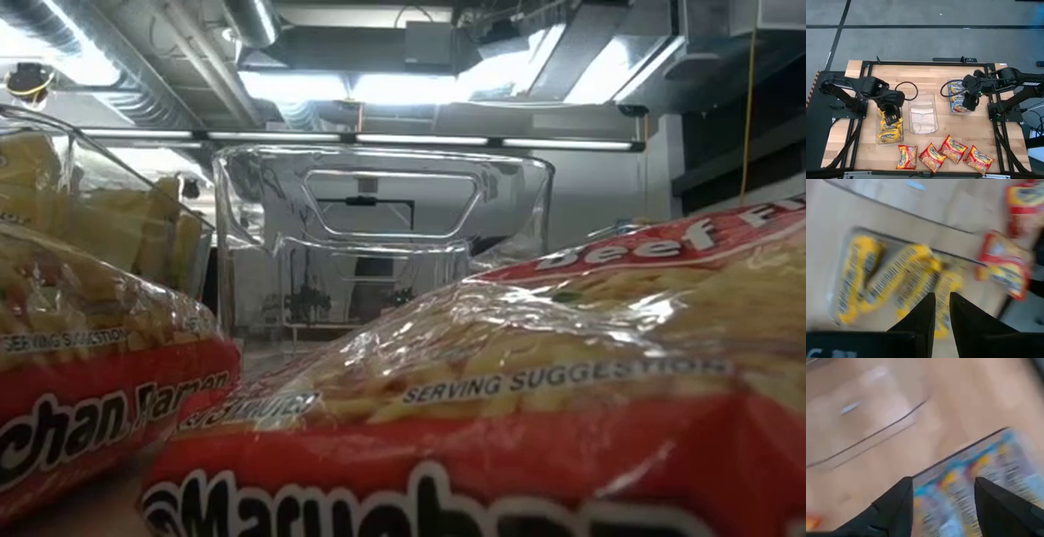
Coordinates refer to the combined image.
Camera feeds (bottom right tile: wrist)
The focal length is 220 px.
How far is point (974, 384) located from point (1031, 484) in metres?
0.23

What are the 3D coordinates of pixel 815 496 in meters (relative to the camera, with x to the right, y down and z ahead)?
(-0.203, 0.091, 0.403)

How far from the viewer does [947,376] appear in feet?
1.55

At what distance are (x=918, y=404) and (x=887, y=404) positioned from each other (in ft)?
0.21

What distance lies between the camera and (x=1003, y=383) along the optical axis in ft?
1.56

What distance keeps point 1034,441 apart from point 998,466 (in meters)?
0.12

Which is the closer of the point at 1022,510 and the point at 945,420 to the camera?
the point at 1022,510

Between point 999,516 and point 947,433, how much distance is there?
0.37 meters

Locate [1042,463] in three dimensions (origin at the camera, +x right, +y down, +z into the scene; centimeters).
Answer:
(23.8, 3.2, 44.2)

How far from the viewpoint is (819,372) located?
1.503ft

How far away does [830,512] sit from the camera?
399 mm

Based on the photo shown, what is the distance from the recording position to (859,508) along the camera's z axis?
403 millimetres

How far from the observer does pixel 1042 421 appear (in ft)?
1.51

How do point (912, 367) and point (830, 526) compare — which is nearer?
point (830, 526)

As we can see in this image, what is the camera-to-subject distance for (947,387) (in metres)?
0.47

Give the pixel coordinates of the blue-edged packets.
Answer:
(964, 499)

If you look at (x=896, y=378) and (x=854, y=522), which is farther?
(x=896, y=378)

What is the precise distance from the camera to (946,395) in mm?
462
